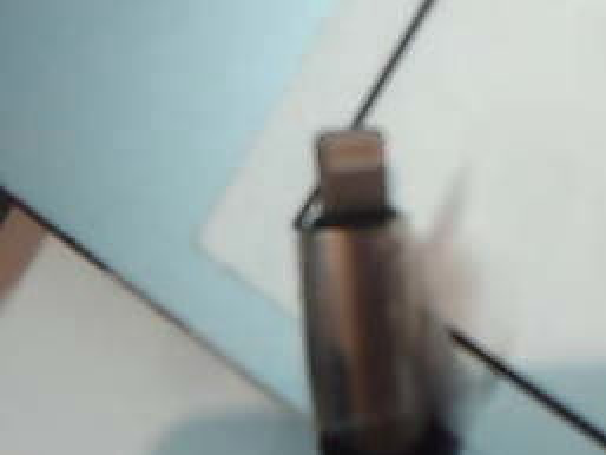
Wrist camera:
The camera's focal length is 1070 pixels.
How far back from the lens is the spot at pixel (126, 185)? (Unit: cm)
The spot at pixel (126, 185) is at a depth of 11.3 cm.
Tell me how far it is between the spot at pixel (475, 418) and the spot at pixel (126, 185). (Unit: cm)
distance from the spot at pixel (475, 418) to the spot at pixel (126, 185) is roughly 4.5 cm
Tell me the distance from the viewpoint to the spot at pixel (493, 38). (Unit: cm)
From the lens, the spot at pixel (493, 38) is about 9.6 cm away.
Is it the spot at pixel (130, 302) or the spot at pixel (479, 411) that's farther from the camera?
Seen from the camera, of the spot at pixel (130, 302) and the spot at pixel (479, 411) the further one is the spot at pixel (130, 302).
